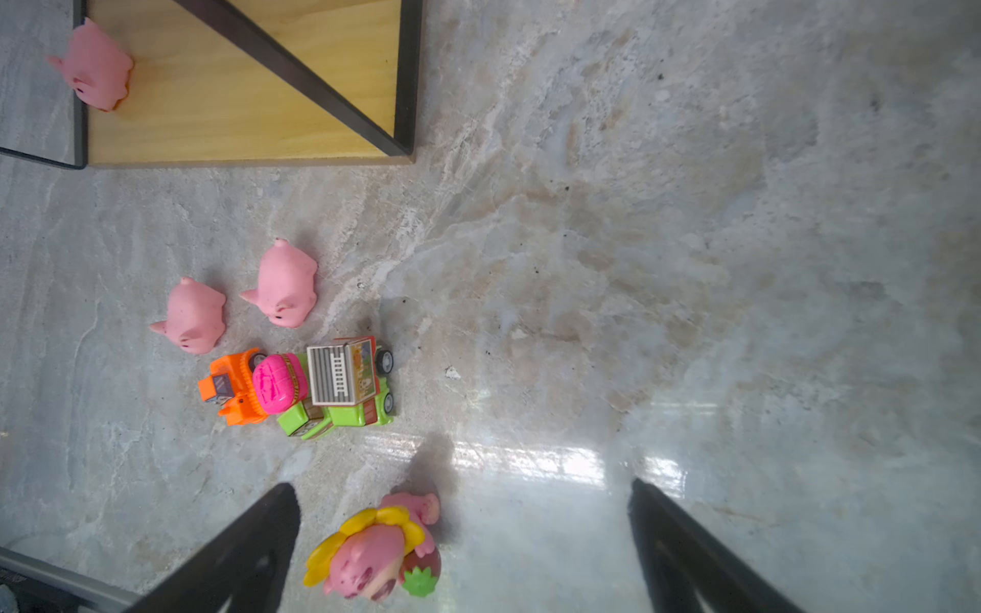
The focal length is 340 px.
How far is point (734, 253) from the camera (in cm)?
15.0
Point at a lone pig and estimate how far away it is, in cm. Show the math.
Pixel: (95, 63)
Edge pixels: (74, 90), (118, 44)
Span in the image = √((118 − 74)² + (90 − 44)²) = 64 px
Real span ≈ 4.2 cm
Distance = focal length × real span ÷ span in the image = 340 × 4.2 ÷ 64 = 22.3 cm
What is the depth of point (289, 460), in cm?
23.0
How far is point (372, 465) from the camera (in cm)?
21.0
